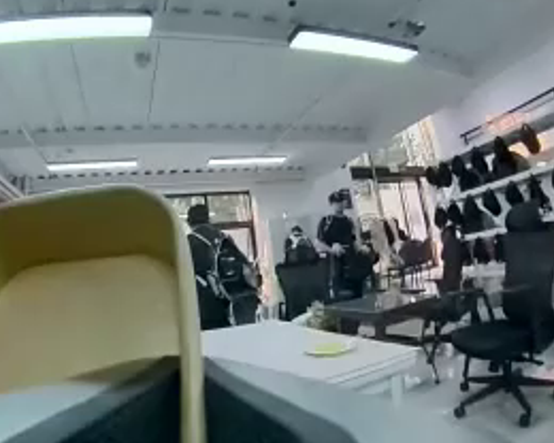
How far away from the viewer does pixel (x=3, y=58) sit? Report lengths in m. 1.818 m
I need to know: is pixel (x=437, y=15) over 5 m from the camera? No
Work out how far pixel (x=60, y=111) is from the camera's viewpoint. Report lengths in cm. 285.6 cm
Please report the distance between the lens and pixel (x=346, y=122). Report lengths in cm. 481.7 cm
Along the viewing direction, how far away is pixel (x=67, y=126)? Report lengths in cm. 319.8 cm
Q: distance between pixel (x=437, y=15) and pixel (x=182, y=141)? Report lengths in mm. 3158 mm
